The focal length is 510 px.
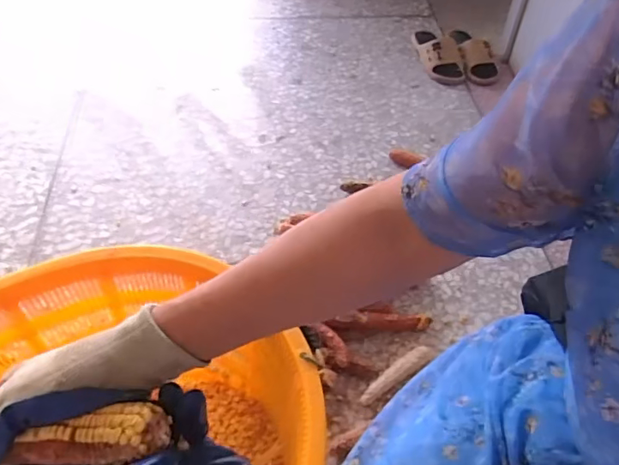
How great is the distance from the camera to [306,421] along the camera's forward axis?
1.830ft

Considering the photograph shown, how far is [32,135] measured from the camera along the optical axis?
1.344 m

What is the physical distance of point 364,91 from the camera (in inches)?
57.56

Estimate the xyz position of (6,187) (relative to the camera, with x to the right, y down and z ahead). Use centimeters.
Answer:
(-65.9, -10.2, 124.3)

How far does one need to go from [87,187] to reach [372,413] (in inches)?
31.67

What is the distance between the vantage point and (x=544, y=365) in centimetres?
40.1

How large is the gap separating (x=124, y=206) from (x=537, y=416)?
1.013 metres

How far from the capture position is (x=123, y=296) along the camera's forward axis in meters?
0.760

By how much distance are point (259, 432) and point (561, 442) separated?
50.7 centimetres

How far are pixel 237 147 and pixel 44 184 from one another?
1.410 feet

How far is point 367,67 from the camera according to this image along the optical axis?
154.0 cm

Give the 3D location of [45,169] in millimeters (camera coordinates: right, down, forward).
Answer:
(-596, -147, 1279)

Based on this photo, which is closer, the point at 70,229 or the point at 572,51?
the point at 572,51

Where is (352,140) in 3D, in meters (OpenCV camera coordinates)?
(0.117, -0.241, 1.330)

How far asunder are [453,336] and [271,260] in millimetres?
700

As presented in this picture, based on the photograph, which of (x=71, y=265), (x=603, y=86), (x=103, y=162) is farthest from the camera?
(x=103, y=162)

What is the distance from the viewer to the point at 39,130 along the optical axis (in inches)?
53.18

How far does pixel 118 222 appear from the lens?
1155 mm

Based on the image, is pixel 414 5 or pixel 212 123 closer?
pixel 212 123

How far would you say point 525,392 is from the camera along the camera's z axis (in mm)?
392

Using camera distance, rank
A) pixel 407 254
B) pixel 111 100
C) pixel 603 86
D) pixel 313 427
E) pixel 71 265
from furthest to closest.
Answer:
pixel 111 100 → pixel 71 265 → pixel 313 427 → pixel 407 254 → pixel 603 86

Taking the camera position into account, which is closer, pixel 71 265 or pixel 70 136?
pixel 71 265

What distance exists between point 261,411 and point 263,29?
51.58 inches
